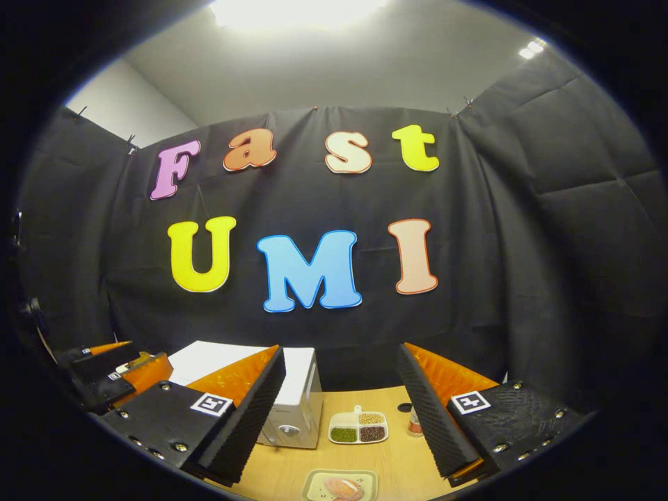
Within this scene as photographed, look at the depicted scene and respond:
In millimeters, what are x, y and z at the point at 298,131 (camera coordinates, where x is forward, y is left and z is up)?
(834, 157, 591)

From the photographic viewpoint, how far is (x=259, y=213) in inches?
30.66

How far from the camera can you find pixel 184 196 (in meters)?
0.765

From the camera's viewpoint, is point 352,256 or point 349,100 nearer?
point 352,256

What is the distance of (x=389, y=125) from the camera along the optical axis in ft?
2.778

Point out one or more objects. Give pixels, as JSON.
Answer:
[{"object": "tray", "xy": [310, 480]}, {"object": "food", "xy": [339, 485]}]

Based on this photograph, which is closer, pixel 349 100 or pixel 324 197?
pixel 324 197

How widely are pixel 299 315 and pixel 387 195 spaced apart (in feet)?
1.947

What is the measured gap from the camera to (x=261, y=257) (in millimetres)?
761

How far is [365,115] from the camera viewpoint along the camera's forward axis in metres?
0.856

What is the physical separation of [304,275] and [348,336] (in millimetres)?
292

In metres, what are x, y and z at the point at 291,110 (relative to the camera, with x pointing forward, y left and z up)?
(0.857, 0.211, 0.761)

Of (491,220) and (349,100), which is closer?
(491,220)

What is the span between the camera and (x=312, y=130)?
835 mm

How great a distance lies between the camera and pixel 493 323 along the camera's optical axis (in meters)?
0.651

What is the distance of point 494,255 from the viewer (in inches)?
26.72

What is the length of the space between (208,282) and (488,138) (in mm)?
1298

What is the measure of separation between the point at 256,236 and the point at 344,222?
1.055 feet
